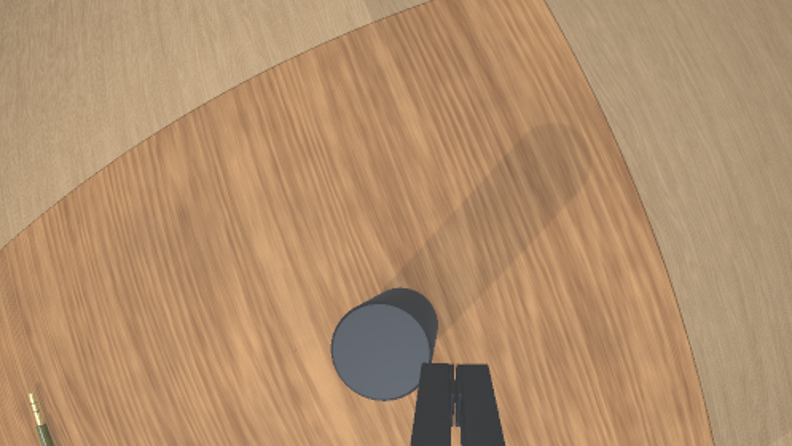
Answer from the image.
Query: what's the forward distance to the cylinder at (x=384, y=344) from the fingertips along the gripper's axis
Measure in centimeters. A rough figure will do. Leave out the unit.
Result: 4
Query: What lateral correction lines the TCP up with the plug at (x=45, y=435)? Measure in centimeters. A rough figure will do.
Result: left 34
Query: After going 3 cm forward, am I still short of the plug at (x=45, y=435)?
Result: Yes.
Query: Left/right offset of the spot at pixel (x=415, y=163) with respect to the end effector? Measure in centimeters. A rough figure will do.
Result: left 2
Query: How far is the spot at pixel (x=415, y=163) from me, looking through this camera? Measure in centimeters. A rough figure will do. Leave out the unit.
Result: 25
Query: How far left or right of the fingertips is the cylinder at (x=384, y=344)? Measure in centimeters. A rough figure will do.
Result: left 3
